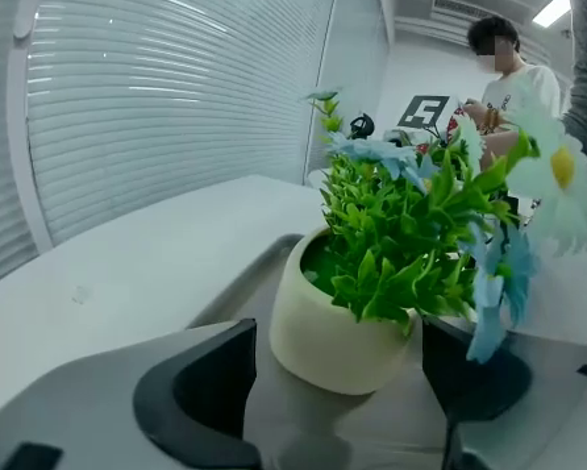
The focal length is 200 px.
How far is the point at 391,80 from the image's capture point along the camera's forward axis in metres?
2.215

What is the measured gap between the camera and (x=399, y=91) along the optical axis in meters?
2.227

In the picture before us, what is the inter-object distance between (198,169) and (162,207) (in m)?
0.226

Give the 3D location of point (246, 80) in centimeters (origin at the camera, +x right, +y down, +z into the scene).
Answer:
(-17.8, -50.0, 56.3)

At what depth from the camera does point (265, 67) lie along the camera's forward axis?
1.943 ft

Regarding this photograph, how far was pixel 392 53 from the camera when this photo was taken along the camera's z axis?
204.1 centimetres

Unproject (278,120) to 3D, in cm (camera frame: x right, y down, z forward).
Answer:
(-8.0, -48.2, 78.0)

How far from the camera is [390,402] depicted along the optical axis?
0.360ft

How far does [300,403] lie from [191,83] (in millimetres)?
651

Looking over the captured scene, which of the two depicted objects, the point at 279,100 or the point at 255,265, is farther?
the point at 279,100

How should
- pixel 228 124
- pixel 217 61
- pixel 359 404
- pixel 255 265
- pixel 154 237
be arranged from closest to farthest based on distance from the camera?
pixel 359 404 < pixel 255 265 < pixel 154 237 < pixel 217 61 < pixel 228 124

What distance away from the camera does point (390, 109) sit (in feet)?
7.833

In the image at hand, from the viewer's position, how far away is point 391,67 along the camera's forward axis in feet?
7.015

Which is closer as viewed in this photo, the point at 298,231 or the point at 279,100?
the point at 298,231

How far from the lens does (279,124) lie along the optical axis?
0.802 meters

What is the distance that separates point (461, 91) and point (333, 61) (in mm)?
2561

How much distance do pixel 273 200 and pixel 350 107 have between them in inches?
59.09

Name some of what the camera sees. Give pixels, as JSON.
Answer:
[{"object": "cream pot", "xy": [332, 336]}]
